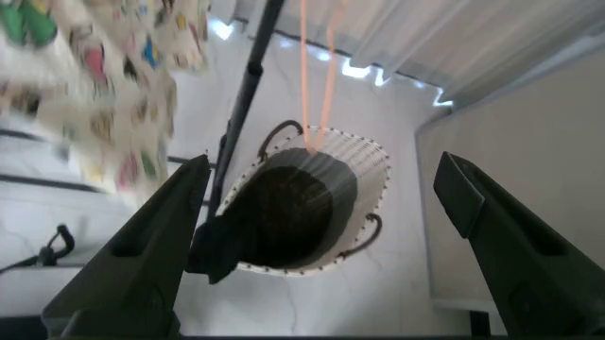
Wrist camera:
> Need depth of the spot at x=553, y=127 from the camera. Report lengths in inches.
39.1 inches
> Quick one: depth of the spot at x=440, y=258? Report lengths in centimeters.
129.9 centimeters
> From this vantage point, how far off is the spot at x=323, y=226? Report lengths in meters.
1.086 meters
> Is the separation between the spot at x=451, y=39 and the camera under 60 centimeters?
Nope
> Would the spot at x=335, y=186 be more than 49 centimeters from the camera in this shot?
Yep
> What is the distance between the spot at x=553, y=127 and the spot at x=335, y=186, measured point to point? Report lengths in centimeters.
74.7 centimeters
